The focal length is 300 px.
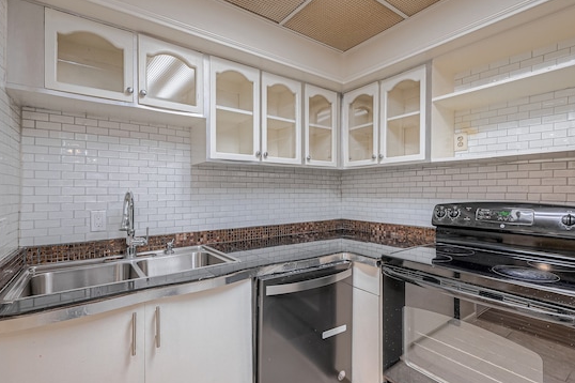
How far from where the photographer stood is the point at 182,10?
5.18 feet

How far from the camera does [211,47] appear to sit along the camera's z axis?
5.69ft

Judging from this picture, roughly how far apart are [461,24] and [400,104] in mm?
578

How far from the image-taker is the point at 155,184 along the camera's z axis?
74.4 inches

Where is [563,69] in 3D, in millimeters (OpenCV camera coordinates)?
(1272, -564, 1354)

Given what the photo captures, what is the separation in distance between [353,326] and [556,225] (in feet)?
3.85

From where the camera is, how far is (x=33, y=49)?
4.31 ft

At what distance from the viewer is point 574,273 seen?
1237 millimetres

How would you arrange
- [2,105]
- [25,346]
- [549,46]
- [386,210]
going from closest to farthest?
[25,346] < [2,105] < [549,46] < [386,210]

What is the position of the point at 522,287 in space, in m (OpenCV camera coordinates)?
(0.87, 0.35, 1.09)

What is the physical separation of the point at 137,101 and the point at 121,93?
77 millimetres

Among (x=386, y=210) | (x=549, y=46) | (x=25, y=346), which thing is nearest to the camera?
(x=25, y=346)

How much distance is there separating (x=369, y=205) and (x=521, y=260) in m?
1.23

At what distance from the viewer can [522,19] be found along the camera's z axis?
1442 millimetres

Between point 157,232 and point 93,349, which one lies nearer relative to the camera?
point 93,349

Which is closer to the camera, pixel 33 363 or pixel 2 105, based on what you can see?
pixel 33 363

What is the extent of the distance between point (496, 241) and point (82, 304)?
77.5 inches

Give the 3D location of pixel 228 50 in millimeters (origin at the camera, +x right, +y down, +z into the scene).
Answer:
(-350, -833, 1771)

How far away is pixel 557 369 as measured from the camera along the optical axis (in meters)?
1.01

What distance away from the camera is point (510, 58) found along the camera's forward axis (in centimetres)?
174

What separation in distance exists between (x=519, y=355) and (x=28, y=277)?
81.1 inches

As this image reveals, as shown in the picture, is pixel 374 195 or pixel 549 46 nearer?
pixel 549 46

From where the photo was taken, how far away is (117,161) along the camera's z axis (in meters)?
1.76
